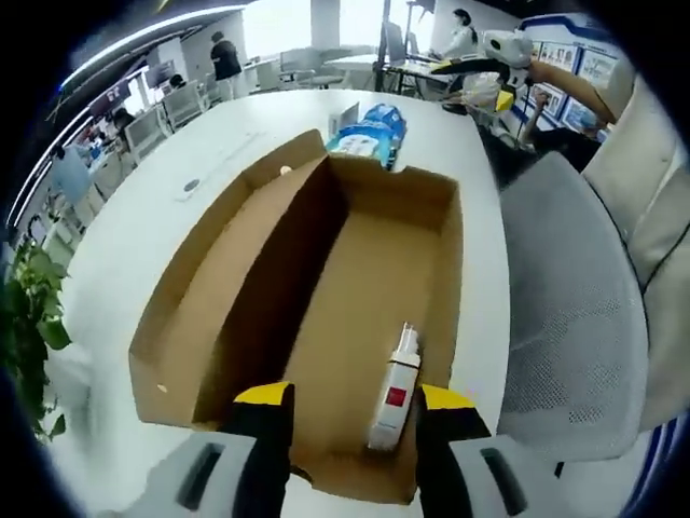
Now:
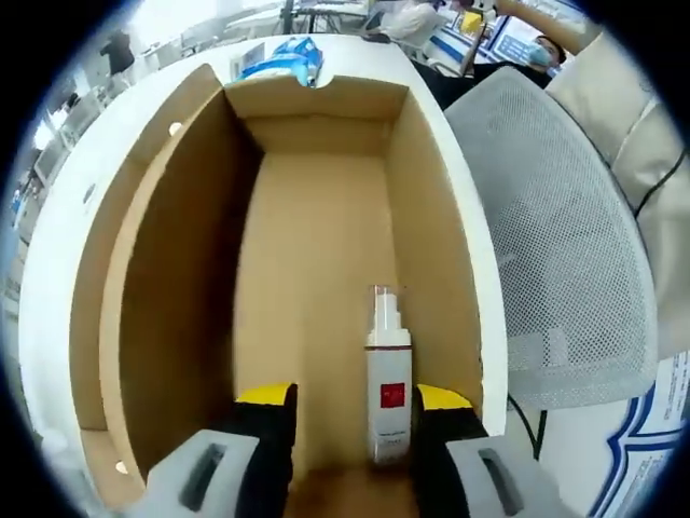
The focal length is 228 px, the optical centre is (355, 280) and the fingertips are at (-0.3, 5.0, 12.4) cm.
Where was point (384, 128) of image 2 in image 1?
[441, 211]
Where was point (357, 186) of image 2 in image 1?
[413, 251]
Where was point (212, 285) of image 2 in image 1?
[295, 293]
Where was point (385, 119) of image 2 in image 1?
[442, 203]
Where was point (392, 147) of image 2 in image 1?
[444, 227]
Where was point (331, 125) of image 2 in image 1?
[401, 201]
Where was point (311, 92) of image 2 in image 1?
[388, 175]
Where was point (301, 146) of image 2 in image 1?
[377, 210]
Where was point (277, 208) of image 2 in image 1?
[353, 253]
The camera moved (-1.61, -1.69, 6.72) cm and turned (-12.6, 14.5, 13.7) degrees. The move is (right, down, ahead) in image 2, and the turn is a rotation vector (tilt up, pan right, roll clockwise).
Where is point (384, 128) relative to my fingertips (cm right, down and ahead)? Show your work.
In image 1: (441, 211)
Lens distortion: too large to triangulate
Depth ≈ 17.5 cm
Right of the camera ≈ 2.7 cm
Down from the camera ≈ -14.0 cm
From the fingertips = (right, down, depth) − fingertips = (2.7, -14.0, 17.5) − (-0.3, 5.0, 12.4) = (3.0, -19.0, 5.1) cm
Between the fingers? no
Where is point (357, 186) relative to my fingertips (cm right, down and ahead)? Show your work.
In image 1: (413, 251)
Lens distortion: too large to triangulate
Depth ≈ 19.5 cm
Right of the camera ≈ 0.2 cm
Down from the camera ≈ -8.6 cm
From the fingertips = (right, down, depth) − fingertips = (0.2, -8.6, 19.5) − (-0.3, 5.0, 12.4) = (0.5, -13.6, 7.1) cm
Between the fingers? no
